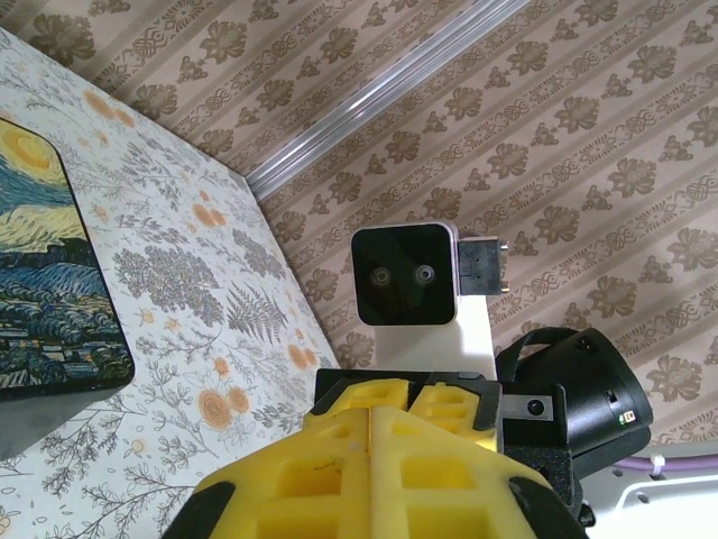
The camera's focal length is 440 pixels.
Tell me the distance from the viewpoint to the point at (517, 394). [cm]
Approx. 17.1 cm
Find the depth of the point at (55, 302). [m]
Approx. 0.215 m
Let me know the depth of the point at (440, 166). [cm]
Approx. 80.2 cm
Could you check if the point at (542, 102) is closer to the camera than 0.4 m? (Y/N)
N
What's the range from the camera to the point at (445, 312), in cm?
Approx. 17.6 cm
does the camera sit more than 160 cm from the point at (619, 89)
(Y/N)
N
